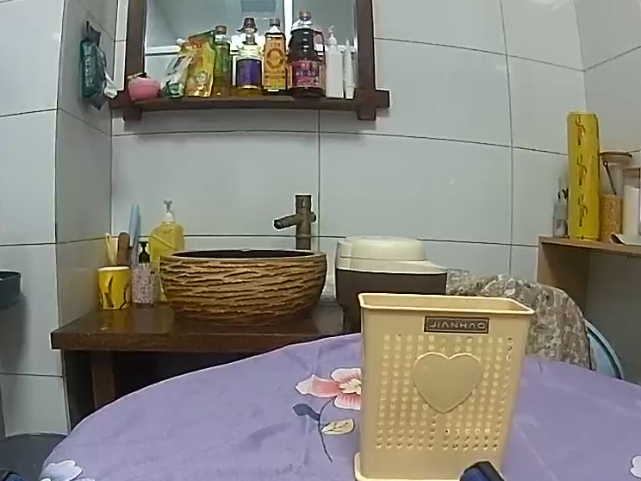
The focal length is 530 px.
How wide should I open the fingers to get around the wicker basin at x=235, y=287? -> 15.1 centimeters
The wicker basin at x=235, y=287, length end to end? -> 34.6 centimeters
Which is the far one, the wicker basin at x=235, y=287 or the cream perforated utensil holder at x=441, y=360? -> the wicker basin
